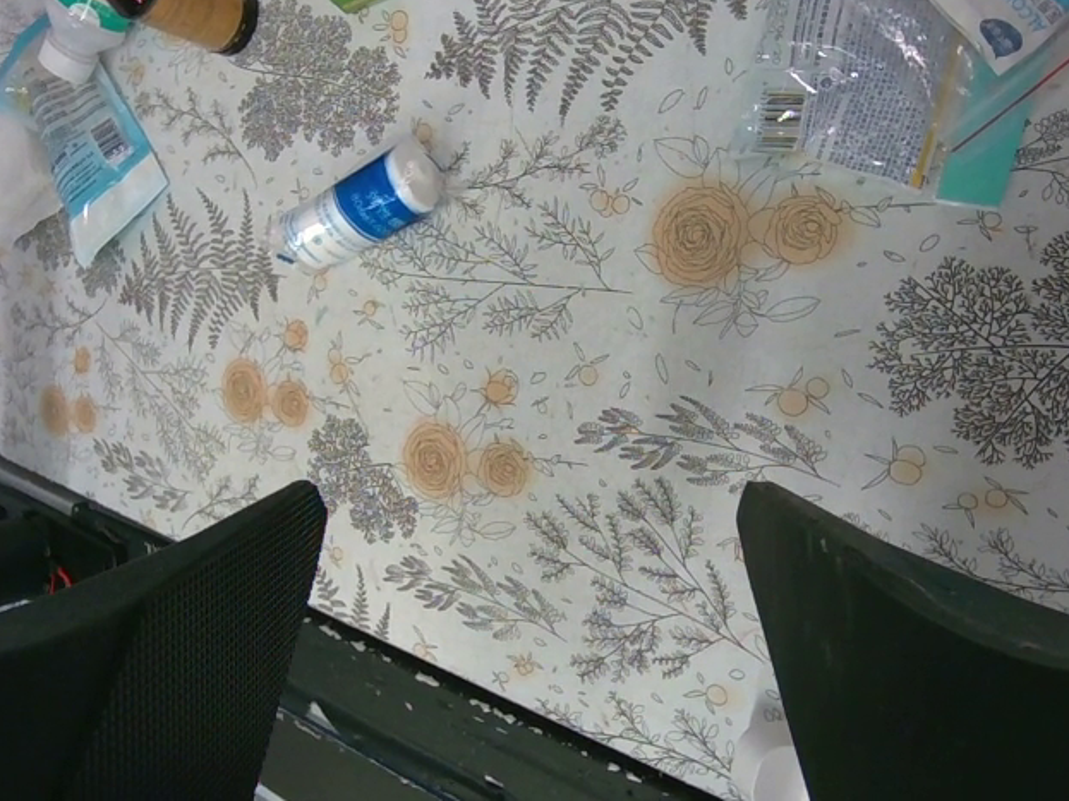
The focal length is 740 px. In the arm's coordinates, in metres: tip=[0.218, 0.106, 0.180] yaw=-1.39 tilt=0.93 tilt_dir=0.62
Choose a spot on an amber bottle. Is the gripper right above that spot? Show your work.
Amber bottle: at (187, 16)
Going straight down, the gripper lands at: (752, 417)
Gap right in the picture: about -0.288 m
Gap up in the picture: about 0.208 m
Picture right, in the arm's axes = (cos(yaw), sin(yaw)) = (cos(-1.39), sin(-1.39)) = (0.180, -0.984)
Picture up, in the arm's axes = (-sin(yaw), cos(yaw)) = (0.984, 0.180)
Move = gap right * picture right + gap up * picture up = -0.288 * (0.180, -0.984) + 0.208 * (0.984, 0.180) = (0.153, 0.321) m
New position = tip + move = (0.218, 0.106) + (0.153, 0.321) = (0.371, 0.427) m
Length of the move = sqrt(0.153^2 + 0.321^2) = 0.356 m
Lined up (within 0.02 m)? 0.356 >= 0.02, so no
